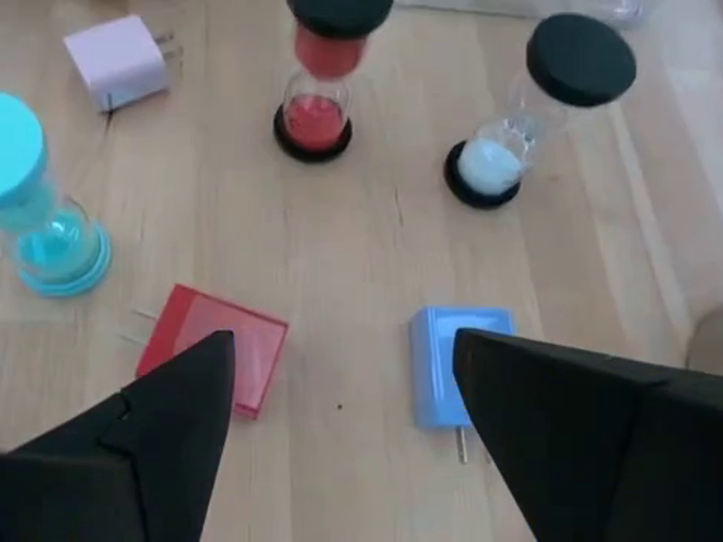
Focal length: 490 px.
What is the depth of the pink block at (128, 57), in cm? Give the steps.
Physical size ≈ 4.4 cm
Opposite edges: (81, 77), (158, 45)
Apparent size = √((158 - 81)² + (77 - 45)²) = 83 px
Distance = focal length × physical size / apparent size = 490 × 4.4 / 83 = 26.0 cm
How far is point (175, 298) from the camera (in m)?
0.218
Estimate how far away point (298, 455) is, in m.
0.227
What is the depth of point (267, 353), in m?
0.217
